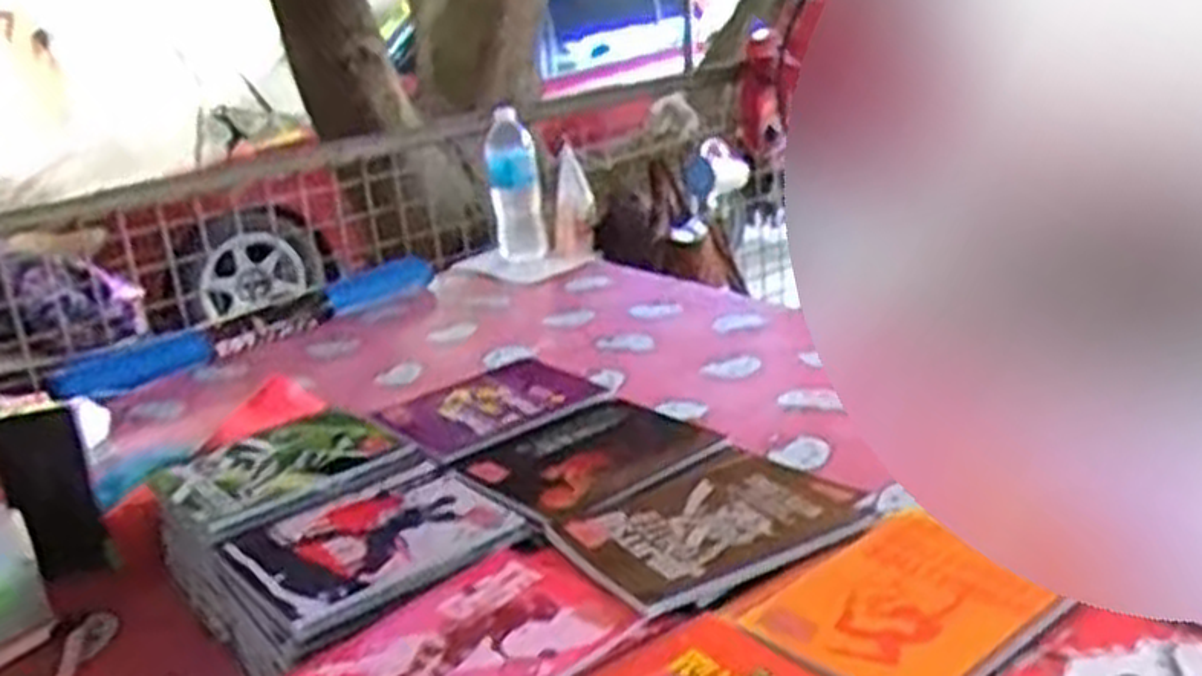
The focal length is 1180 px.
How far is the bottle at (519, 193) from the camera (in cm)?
193.5
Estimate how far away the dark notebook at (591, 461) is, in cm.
101.8
